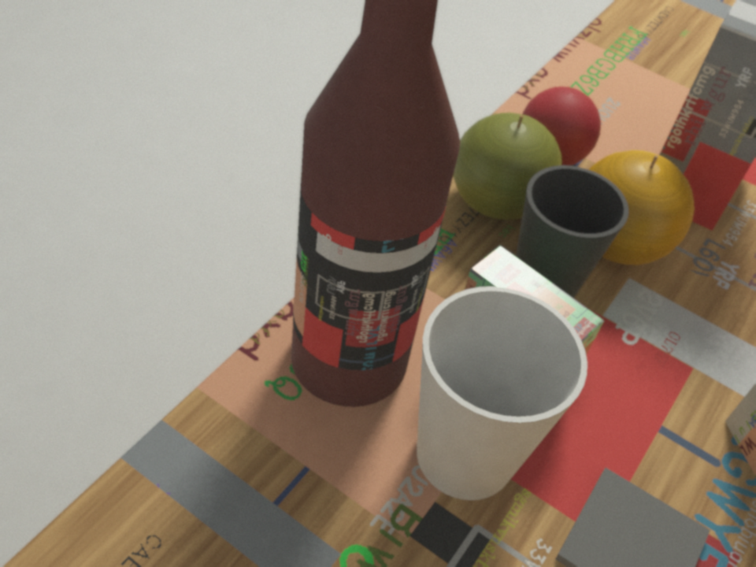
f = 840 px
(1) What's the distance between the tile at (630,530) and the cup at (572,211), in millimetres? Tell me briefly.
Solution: Estimated: 218 mm.
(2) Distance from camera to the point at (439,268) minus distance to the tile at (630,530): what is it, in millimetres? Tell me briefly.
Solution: 125 mm more distance.
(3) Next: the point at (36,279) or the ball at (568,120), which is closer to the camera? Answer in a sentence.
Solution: The ball at (568,120) is the nearer one.
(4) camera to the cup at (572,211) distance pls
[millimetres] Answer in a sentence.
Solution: The camera is 584 mm from the cup at (572,211).
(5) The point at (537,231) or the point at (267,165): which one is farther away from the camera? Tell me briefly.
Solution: Farther: the point at (267,165)
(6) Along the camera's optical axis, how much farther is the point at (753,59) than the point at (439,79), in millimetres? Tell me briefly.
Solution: 187 mm, approximately.
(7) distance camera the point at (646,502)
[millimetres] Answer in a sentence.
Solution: I'd say 492 mm.
